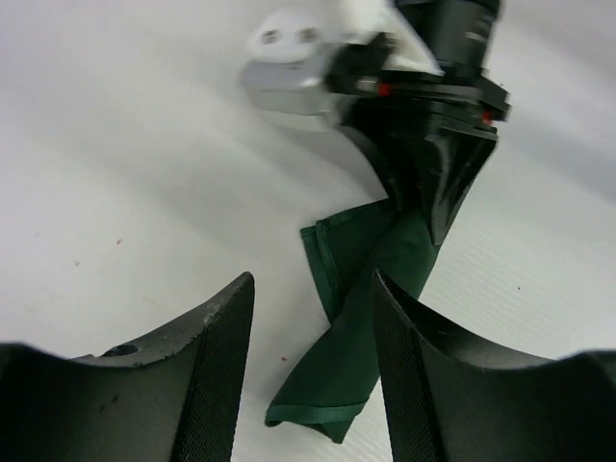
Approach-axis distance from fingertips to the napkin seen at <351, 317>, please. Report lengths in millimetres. 26 mm along the approach axis.
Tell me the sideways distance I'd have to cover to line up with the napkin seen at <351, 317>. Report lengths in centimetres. Maybe 2.5 cm right.
